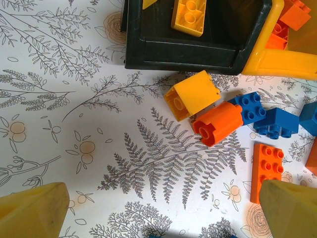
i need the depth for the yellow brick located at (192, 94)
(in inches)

7 inches

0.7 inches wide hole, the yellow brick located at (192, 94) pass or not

no

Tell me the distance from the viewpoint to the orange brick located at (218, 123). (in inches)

7 inches

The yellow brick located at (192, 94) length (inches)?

2 inches

